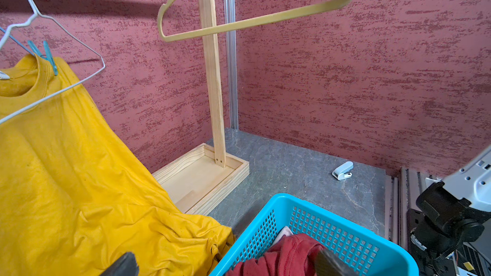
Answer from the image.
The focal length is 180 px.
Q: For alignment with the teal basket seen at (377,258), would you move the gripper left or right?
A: right
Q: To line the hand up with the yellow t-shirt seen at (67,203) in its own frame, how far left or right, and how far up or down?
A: 265 millimeters to the left / 117 millimeters down
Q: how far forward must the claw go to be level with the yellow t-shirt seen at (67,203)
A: around 177 millimeters
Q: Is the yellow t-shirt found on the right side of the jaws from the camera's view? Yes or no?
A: no
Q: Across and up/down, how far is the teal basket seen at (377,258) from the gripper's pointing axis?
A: 287 millimeters to the right / 234 millimeters down
